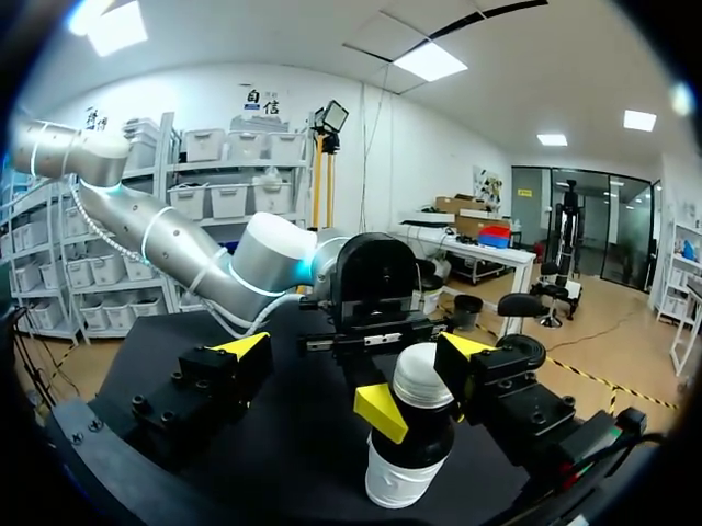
Seen from the camera, pixel x=304, y=271 lies at a depth of 306 mm.
Of the cap at x=422, y=378 and pixel x=257, y=169, the shallower in depth is the cap at x=422, y=378.
The range from the camera to pixel x=412, y=202 is 2802 mm.
Given pixel x=274, y=331 and pixel x=389, y=75, the farther one from the lens is pixel x=389, y=75.
The segment joining the cap at x=422, y=378 and pixel x=191, y=167 has a length of 1711 mm.
Measured from the camera, the closer of pixel x=191, y=167 and pixel x=265, y=339 is pixel x=265, y=339.
